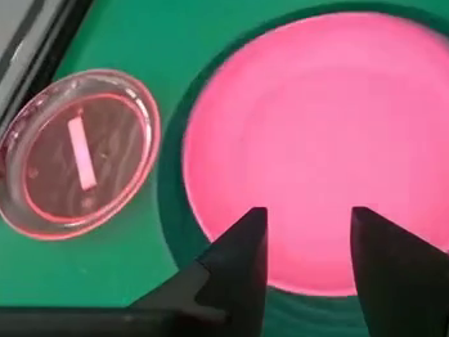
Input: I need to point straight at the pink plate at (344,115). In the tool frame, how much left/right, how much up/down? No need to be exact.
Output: 4 centimeters right; 2 centimeters down
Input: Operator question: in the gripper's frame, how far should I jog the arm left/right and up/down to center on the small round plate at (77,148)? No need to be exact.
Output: 18 centimeters left; 7 centimeters down
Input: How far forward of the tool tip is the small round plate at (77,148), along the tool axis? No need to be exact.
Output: 25 centimeters
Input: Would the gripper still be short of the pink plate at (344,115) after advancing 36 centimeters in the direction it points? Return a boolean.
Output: false
